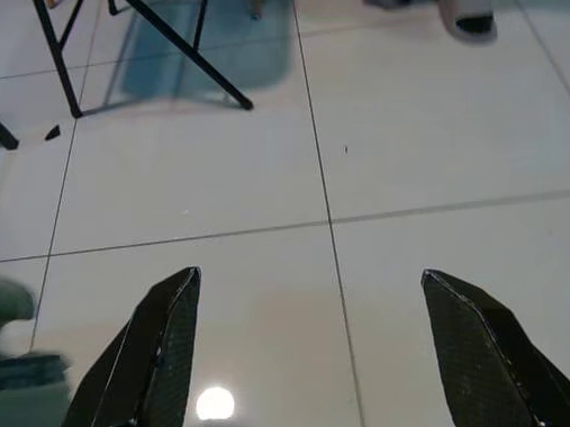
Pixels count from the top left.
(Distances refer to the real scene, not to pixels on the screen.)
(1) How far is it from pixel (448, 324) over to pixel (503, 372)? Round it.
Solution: 2 centimetres
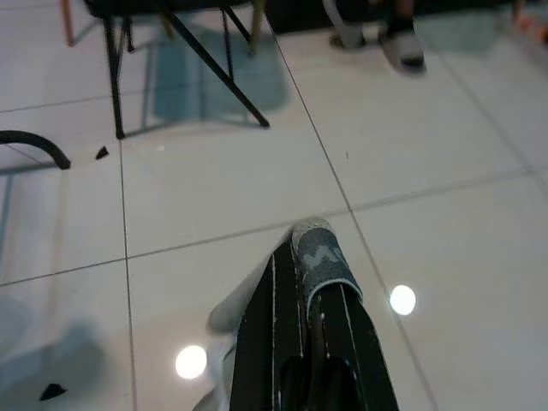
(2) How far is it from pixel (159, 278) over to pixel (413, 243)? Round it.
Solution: 62 centimetres
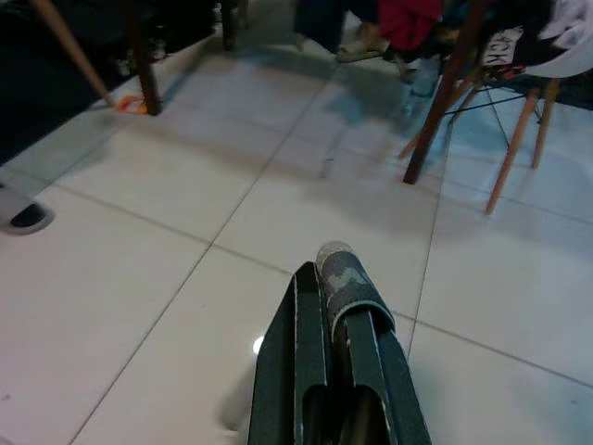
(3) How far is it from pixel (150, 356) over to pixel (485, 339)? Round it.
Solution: 77 centimetres
